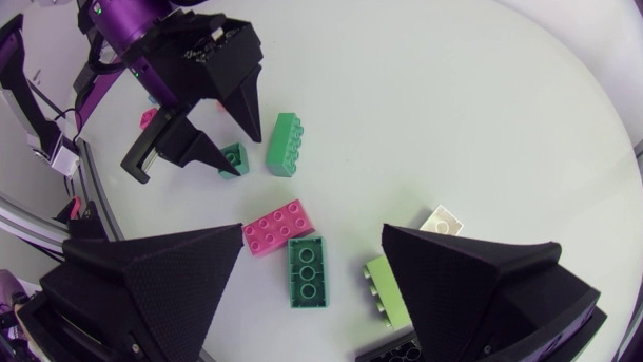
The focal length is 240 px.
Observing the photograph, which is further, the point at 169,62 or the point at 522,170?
the point at 522,170

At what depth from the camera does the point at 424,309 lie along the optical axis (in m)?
0.07

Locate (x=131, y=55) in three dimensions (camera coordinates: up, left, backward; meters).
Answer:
(0.081, 0.126, -0.105)

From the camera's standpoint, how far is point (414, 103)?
0.27 m

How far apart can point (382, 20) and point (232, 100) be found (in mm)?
316

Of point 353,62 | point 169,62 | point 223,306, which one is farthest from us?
point 353,62

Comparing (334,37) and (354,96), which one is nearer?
(354,96)

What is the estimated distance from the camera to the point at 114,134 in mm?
359

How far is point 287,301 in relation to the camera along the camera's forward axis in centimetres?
20.8

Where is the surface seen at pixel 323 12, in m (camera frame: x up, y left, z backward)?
(0.323, -0.005, -0.379)

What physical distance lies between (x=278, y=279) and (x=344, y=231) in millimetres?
79

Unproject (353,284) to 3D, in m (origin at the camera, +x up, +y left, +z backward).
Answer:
(-0.095, -0.030, -0.205)

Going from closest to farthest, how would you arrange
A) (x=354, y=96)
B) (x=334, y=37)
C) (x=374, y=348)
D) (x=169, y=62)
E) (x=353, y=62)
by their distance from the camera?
(x=169, y=62), (x=374, y=348), (x=354, y=96), (x=353, y=62), (x=334, y=37)

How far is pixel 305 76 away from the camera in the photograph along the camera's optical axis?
31.1cm

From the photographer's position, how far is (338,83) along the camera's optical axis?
0.973 feet

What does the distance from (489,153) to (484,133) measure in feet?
0.09

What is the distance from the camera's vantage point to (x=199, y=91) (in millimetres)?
114

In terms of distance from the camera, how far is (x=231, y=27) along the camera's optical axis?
107mm

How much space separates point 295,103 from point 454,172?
0.21 metres

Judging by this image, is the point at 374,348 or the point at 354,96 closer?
the point at 374,348

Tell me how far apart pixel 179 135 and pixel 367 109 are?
0.683 feet

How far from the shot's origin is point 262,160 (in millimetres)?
270

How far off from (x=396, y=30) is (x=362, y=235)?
331 millimetres
